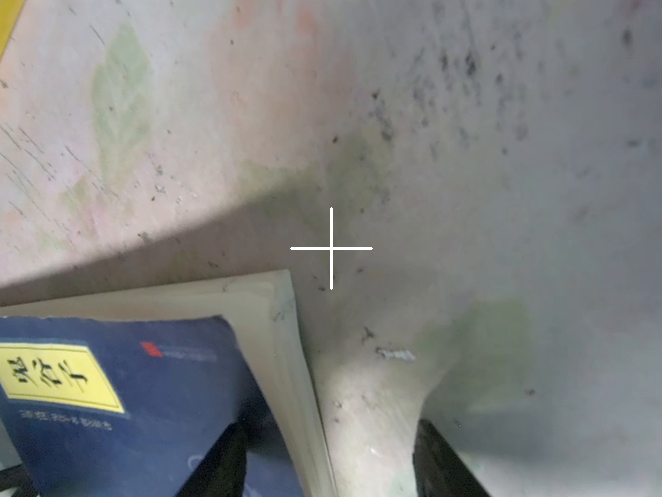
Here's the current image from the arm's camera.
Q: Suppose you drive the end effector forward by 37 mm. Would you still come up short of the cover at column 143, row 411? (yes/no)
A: No
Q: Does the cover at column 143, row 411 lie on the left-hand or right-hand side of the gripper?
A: left
